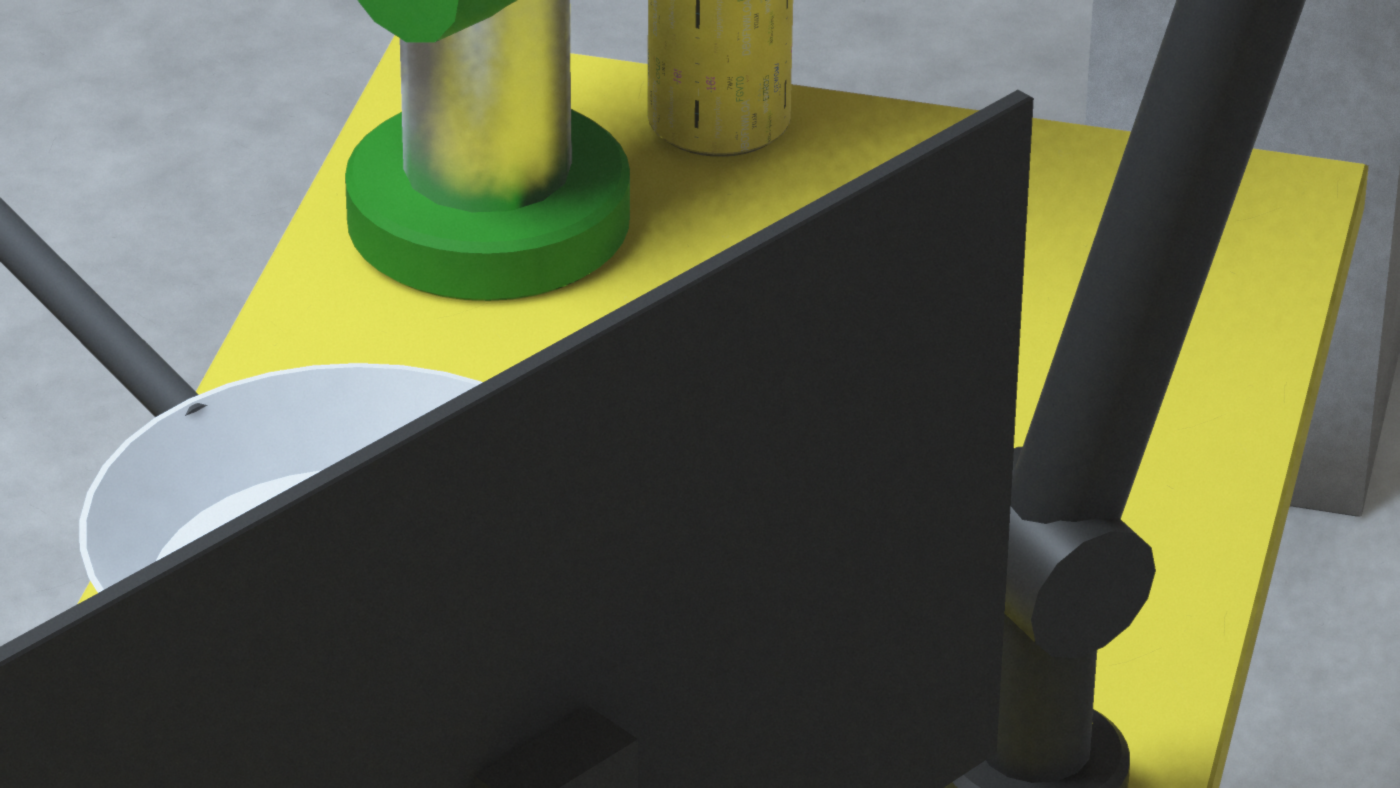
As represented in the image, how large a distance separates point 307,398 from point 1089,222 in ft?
1.414

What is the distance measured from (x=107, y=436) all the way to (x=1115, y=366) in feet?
5.764

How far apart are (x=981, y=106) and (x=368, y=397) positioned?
1.749 meters

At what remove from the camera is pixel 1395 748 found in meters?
3.404

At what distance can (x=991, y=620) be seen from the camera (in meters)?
1.958

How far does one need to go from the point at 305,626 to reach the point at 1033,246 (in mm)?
927

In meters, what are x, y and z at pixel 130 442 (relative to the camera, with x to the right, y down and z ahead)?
(-0.260, 0.022, 2.305)

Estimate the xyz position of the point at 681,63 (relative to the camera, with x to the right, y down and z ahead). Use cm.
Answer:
(-0.9, -16.7, 255.2)

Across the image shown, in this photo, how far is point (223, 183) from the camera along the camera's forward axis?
3.947 meters

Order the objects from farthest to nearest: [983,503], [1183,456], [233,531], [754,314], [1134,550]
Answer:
[1183,456], [1134,550], [983,503], [754,314], [233,531]

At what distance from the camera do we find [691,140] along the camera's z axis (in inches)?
101.41

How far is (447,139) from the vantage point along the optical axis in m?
2.457

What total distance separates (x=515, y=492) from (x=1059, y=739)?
48.1cm

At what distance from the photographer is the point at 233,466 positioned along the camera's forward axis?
2342 mm

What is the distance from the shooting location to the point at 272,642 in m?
1.646

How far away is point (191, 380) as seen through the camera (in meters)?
3.734

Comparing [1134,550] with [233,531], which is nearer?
[233,531]

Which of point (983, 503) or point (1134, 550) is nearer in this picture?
point (983, 503)

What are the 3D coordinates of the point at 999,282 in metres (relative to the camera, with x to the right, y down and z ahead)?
(0.110, -0.041, 1.859)

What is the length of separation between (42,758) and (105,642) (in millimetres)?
42

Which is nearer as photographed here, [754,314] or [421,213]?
[754,314]

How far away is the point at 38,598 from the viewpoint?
3.523m

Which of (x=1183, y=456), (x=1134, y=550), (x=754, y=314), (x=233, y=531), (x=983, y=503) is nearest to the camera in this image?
(x=233, y=531)
